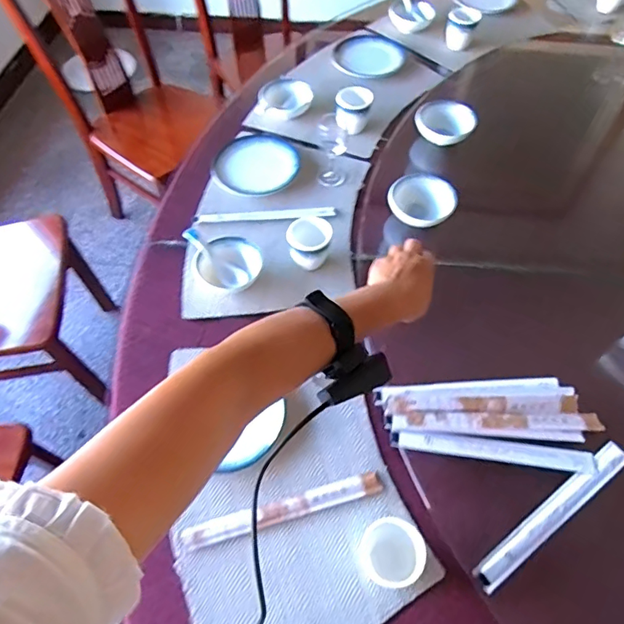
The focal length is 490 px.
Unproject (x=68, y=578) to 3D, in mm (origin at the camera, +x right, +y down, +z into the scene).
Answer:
(-112, 122, 222)

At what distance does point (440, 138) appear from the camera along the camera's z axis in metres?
0.988

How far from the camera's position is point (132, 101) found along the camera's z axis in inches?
70.90

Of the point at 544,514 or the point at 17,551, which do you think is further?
the point at 544,514

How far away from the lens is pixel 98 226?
6.456 ft

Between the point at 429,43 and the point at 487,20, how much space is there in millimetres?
225

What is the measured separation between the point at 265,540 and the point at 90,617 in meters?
0.435

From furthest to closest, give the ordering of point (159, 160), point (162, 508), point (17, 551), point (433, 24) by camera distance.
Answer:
point (159, 160), point (433, 24), point (162, 508), point (17, 551)

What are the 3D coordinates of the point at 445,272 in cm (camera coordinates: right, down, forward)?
(24.4, -7.3, 88.9)

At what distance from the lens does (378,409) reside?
0.698m

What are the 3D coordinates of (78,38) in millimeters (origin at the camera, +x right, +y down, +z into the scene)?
(-776, -909, 1611)

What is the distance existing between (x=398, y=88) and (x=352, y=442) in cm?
90.2

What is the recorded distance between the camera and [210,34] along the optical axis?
191.5 cm

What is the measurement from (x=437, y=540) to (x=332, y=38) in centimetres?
123.7

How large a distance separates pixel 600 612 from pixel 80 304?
160.9cm

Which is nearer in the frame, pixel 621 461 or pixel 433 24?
pixel 621 461

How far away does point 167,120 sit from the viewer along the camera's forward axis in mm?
1869

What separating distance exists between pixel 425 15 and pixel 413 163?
550 mm

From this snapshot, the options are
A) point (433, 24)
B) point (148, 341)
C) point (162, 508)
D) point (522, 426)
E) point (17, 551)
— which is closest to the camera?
point (17, 551)

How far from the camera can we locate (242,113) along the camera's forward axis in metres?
1.132

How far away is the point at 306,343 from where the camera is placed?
1.340 feet

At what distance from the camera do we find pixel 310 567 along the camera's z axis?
62.1 centimetres

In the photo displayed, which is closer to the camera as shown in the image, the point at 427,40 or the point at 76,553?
the point at 76,553
